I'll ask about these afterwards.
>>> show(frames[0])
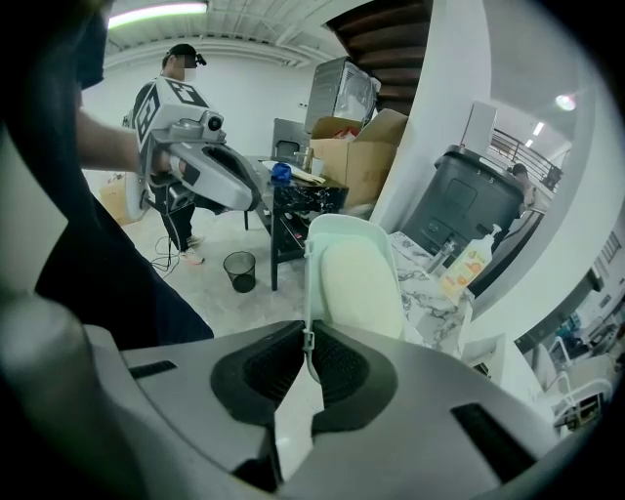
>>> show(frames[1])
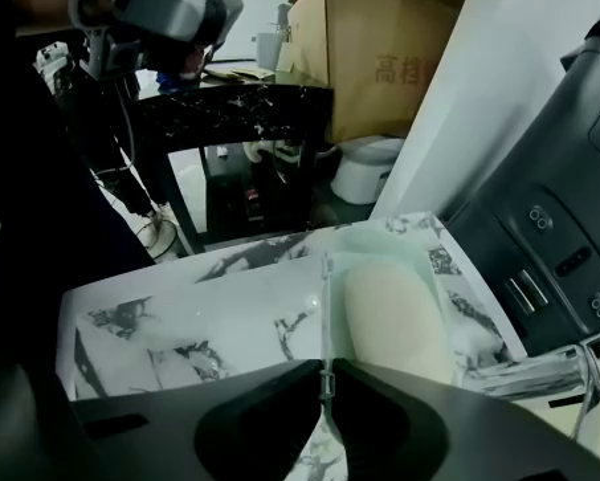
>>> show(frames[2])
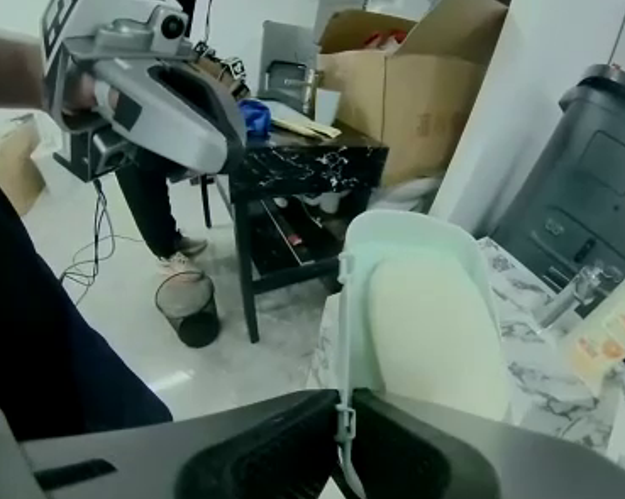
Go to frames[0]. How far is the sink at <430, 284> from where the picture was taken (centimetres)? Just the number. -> 49.8
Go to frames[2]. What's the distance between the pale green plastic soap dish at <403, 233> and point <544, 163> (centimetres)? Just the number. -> 85.4
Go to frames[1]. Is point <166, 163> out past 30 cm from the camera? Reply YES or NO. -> YES
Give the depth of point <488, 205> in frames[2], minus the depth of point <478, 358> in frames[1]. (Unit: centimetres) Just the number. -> 80.4
